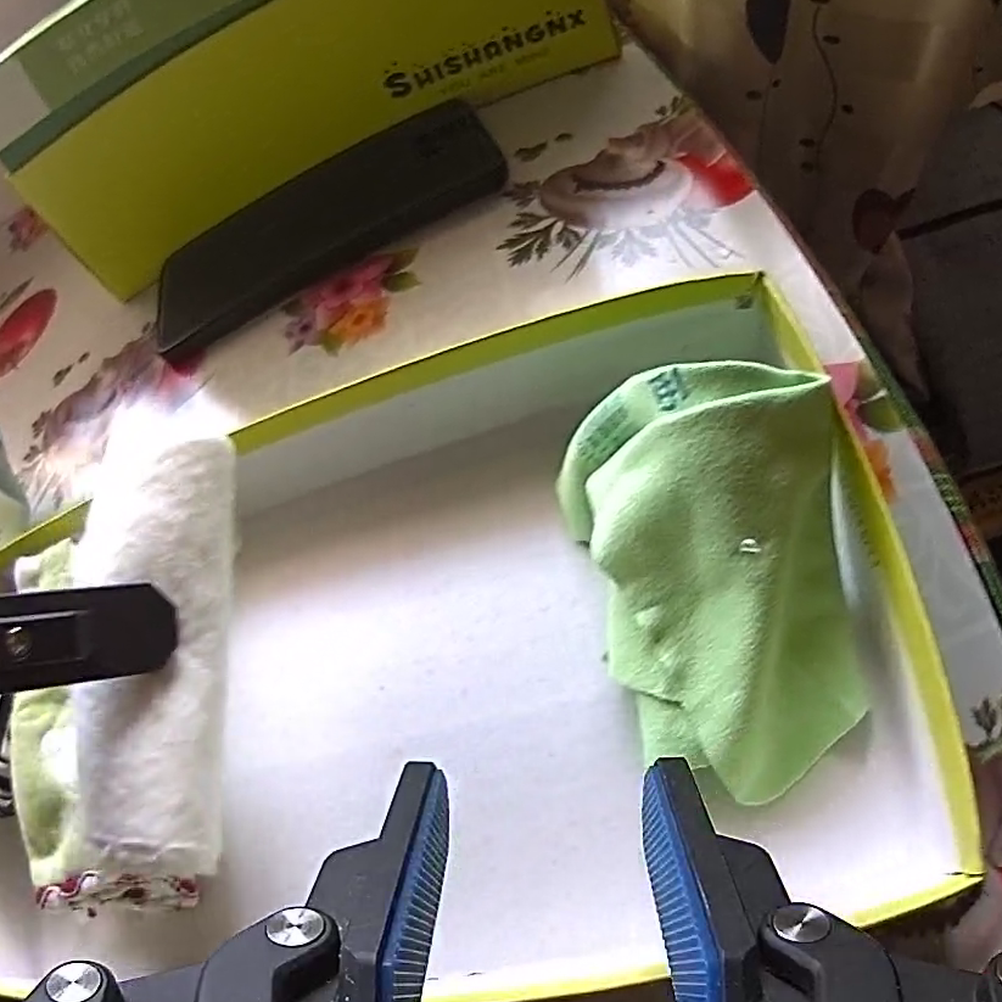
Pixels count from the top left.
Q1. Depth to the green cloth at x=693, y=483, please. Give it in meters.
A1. Depth: 0.151m.

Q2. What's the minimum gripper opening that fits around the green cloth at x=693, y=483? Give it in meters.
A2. Probably around 0.052m.

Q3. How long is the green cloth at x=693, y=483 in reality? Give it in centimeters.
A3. I'd guess 9.4cm.

